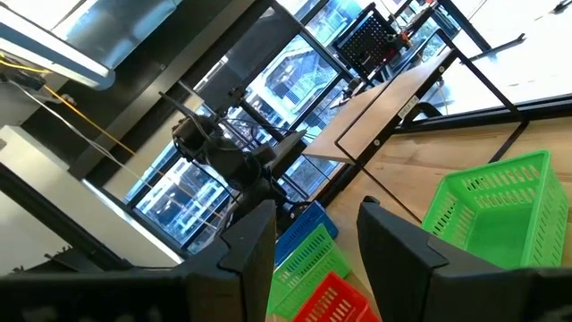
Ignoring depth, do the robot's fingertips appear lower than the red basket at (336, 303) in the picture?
No.
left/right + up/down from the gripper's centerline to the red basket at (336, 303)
The move is 5.0 cm right and 26.5 cm down.
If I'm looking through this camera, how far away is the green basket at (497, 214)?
About 32.3 cm from the camera.
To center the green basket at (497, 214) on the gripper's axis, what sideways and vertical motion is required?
Jog 21.9 cm right and 11.3 cm down.
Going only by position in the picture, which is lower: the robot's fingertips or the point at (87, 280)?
The point at (87, 280) is lower in the picture.
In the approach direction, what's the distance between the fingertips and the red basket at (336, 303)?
Something like 20.6 cm.
